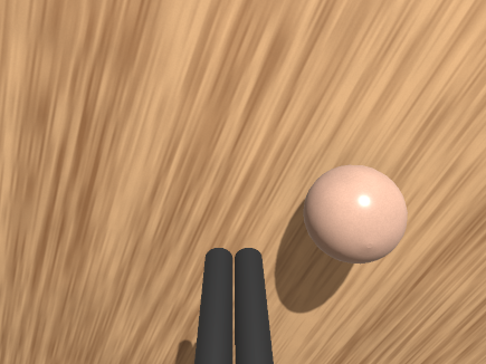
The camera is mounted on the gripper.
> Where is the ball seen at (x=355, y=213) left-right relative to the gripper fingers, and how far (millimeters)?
Right 62 mm
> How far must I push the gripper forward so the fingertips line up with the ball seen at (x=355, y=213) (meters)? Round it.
Approximately 0.04 m
